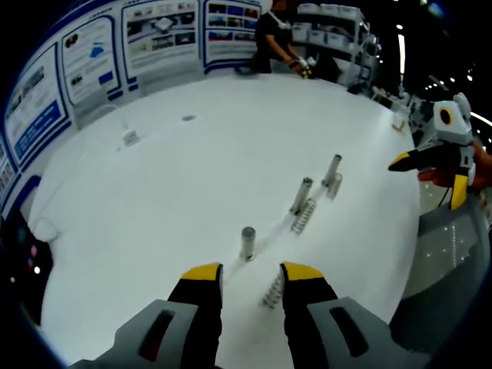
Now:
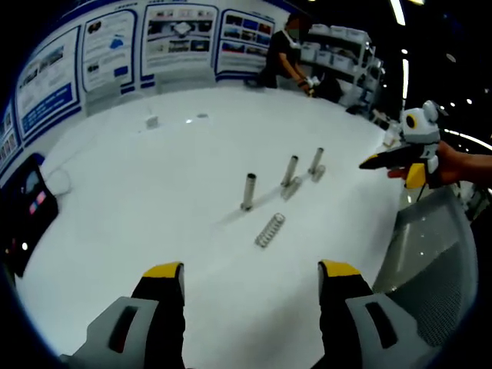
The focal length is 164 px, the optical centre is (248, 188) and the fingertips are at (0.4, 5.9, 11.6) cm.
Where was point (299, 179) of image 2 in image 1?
[313, 201]
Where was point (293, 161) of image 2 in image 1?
[304, 185]
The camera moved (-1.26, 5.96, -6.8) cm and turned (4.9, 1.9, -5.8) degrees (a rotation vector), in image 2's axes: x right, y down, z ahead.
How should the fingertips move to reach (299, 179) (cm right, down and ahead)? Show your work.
In image 1: (313, 201)
Lens distortion: small
With the camera's turn undone = (313, 201) rotated by (-4.9, -1.9, 5.8) degrees = (305, 221)
Shift in y = 221 - 179 = 42 px
Pixels from centre = 221 - 188 = 33 px
Depth = (focal length * move down - pixels from centre * move ahead) / shift = (164 * 5.96 - 33 * (-6.8)) / 42 = (977.44 - (-224.4)) / 42 = 1201.84 / 42 = 28.6 cm
Right of the camera ~ 9.2 cm
Down from the camera ~ -1.6 cm
Offset = (right, down, depth) - fingertips = (9.2, -1.6, 28.6) - (0.4, 5.9, 11.6) = (8.8, -7.5, 17.0) cm
Between the fingers? no
